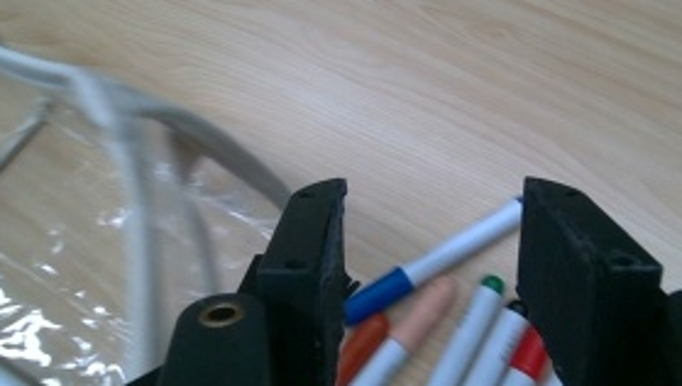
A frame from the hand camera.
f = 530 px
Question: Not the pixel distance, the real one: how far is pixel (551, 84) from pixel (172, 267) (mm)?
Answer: Close to 275 millimeters.

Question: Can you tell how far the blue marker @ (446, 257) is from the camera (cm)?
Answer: Maybe 30.1 centimeters.

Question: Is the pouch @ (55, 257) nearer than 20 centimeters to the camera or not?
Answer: No.

